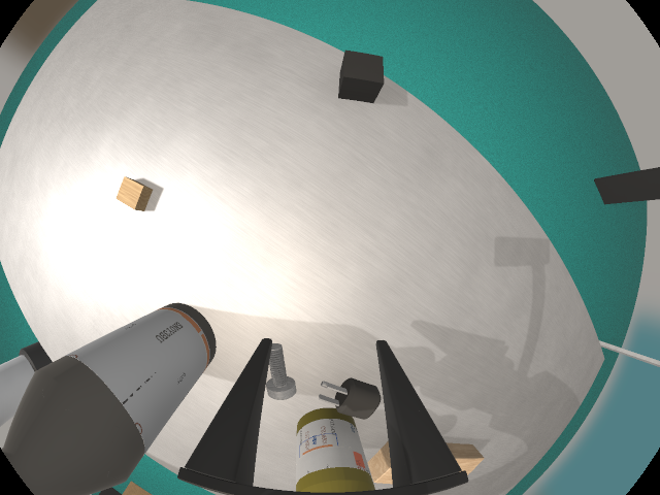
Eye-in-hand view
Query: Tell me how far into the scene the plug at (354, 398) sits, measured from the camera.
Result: 15.1 centimetres from the camera.
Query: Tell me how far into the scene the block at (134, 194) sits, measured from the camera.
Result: 14.2 centimetres from the camera.
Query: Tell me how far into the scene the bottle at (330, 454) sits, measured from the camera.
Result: 12.1 centimetres from the camera.
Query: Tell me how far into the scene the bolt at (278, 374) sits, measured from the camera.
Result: 15.5 centimetres from the camera.
